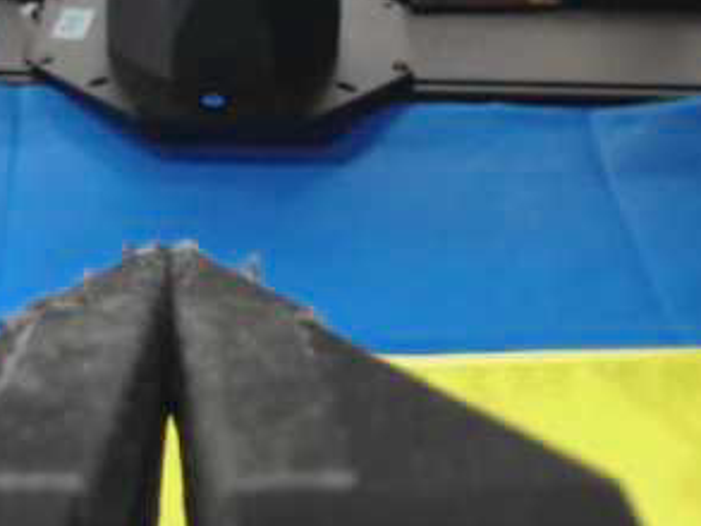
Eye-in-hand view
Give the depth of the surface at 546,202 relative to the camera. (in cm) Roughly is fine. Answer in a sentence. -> It's about 71 centimeters away.
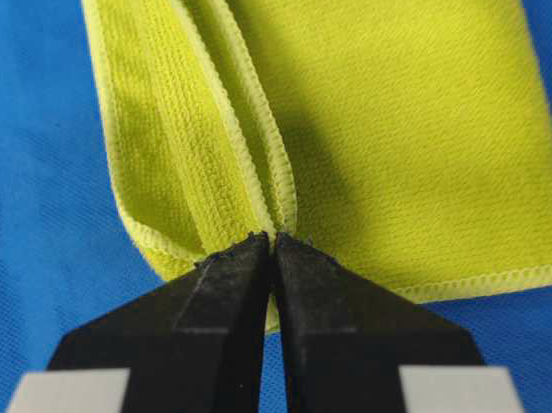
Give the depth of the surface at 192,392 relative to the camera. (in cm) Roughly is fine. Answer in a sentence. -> It's about 8 centimeters away.
